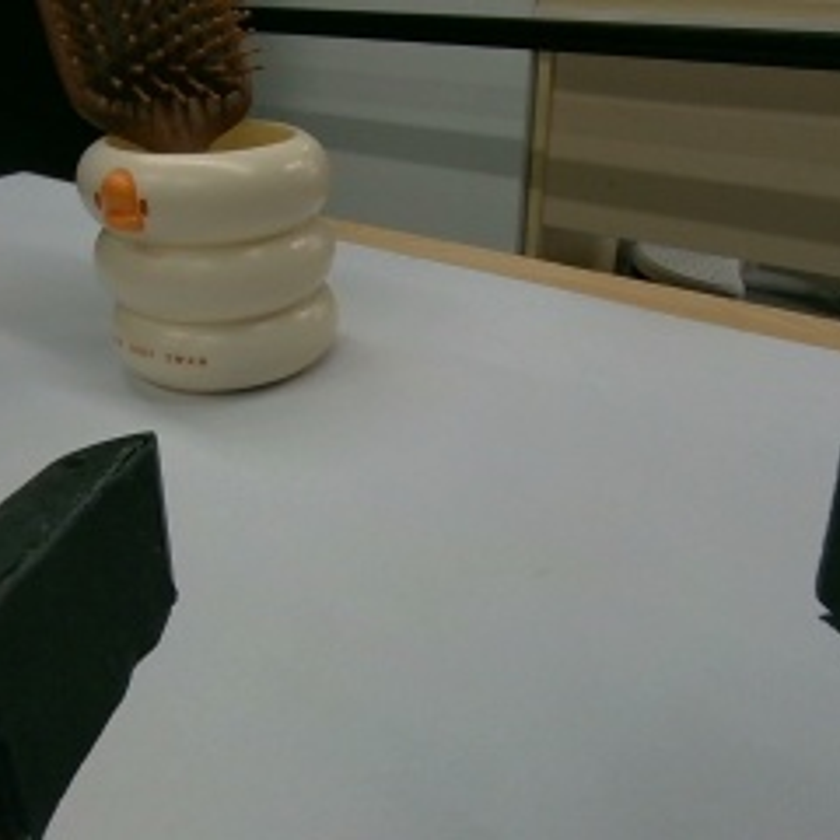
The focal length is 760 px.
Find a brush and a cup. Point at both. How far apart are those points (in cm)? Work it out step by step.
Brush: at (152, 71), depth ~ 30.6 cm
Cup: at (215, 264), depth ~ 29.9 cm
Difference in the image plane ~ 8.4 cm
Depth difference = 30.6 - 29.9 = 0.7 cm
Total distance = sqrt(difference in the image plane**2 + depth difference**2) = sqrt(8.4**2 + 0.7**2) = 8.4 cm
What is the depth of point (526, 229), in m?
1.562
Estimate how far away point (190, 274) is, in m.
0.298
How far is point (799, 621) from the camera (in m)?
0.218
